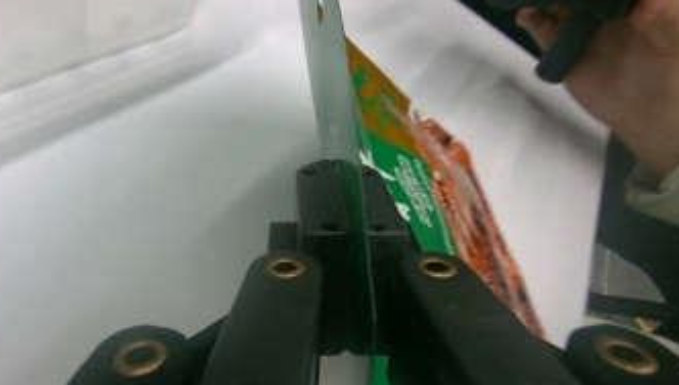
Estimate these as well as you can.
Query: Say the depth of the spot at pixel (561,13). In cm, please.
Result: Its depth is about 31.7 cm.
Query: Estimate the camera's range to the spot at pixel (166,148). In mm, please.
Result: It's 191 mm away.
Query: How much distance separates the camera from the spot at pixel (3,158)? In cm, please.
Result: Roughly 15.3 cm from the viewpoint.
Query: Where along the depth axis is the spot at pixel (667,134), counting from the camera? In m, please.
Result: It's about 0.334 m away.
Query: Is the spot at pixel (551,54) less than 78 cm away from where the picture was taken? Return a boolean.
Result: True
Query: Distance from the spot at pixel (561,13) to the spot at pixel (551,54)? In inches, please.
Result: Just about 1.0 in.
